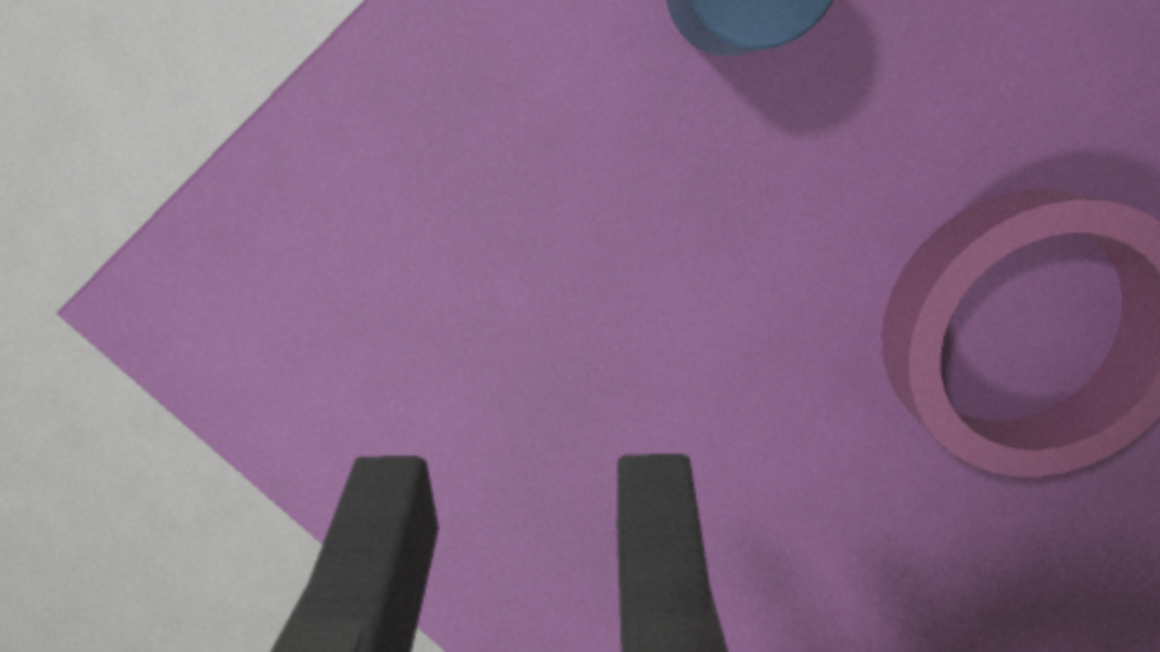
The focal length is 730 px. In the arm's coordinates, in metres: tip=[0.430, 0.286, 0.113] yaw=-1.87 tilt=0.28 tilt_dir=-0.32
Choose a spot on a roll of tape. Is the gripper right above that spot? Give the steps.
Roll of tape: at (1120, 380)
Spot straight below the gripper: (562, 252)
Offset right in the picture ≈ 0.197 m
Offset up in the picture ≈ -0.044 m
Picture right, in the arm's axes = (cos(yaw), sin(yaw)) = (cos(-1.87), sin(-1.87)) = (-0.295, -0.956)
Picture up, in the arm's axes = (-sin(yaw), cos(yaw)) = (0.956, -0.295)
Move = offset right × picture right + offset up × picture up = 0.197 × (-0.295, -0.956) + (-0.044) × (0.956, -0.295) = (-0.100, -0.175) m
Target = tip + move = (0.430, 0.286) + (-0.100, -0.175) = (0.330, 0.111) m
Distance to move = √((-0.100)² + (-0.175)²) = 0.202 m
Lined up (within 0.02 m)? 0.202 ≥ 0.02, so no
